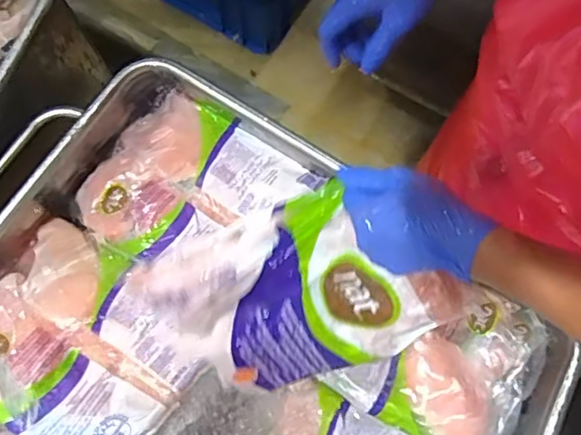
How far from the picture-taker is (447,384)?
0.676 m

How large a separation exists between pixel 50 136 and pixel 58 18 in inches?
6.47

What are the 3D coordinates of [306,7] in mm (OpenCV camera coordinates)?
(43, -563, 1519)

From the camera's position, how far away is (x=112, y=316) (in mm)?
702

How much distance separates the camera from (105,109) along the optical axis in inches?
28.85

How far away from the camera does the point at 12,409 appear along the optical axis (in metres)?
0.621

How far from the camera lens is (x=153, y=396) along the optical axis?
25.82 inches

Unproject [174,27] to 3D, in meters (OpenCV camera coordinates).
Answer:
(-0.310, -0.505, 1.511)

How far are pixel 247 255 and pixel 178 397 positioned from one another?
239 millimetres

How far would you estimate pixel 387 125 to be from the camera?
4.701 ft

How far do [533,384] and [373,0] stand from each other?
501 mm

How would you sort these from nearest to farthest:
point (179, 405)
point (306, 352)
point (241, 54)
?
point (306, 352)
point (179, 405)
point (241, 54)

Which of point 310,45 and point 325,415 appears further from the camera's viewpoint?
point 310,45

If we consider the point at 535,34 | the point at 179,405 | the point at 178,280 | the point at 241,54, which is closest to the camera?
the point at 535,34

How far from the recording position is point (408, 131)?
1.422m

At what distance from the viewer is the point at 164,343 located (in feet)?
2.273

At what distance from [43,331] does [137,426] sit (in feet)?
0.548

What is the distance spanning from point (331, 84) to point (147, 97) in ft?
2.826

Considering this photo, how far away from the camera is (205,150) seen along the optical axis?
77.3 cm

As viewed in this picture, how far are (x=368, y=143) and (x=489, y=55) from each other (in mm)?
943

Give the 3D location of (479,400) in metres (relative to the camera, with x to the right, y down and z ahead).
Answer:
(0.223, 0.216, 0.669)

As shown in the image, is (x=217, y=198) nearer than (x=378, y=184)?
No

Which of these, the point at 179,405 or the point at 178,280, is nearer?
the point at 178,280
